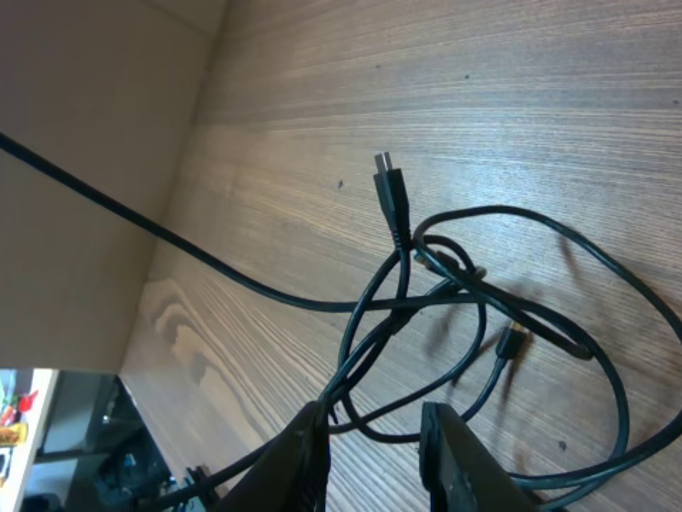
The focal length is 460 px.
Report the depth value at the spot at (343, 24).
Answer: I'd estimate 55.6 cm.
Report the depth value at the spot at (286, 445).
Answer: I'd estimate 7.3 cm.
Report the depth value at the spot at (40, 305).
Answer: I'd estimate 82.3 cm.
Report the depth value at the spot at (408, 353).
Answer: I'd estimate 38.9 cm.
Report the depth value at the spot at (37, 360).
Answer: I'd estimate 84.4 cm.
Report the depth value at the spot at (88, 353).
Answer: I'd estimate 89.1 cm.
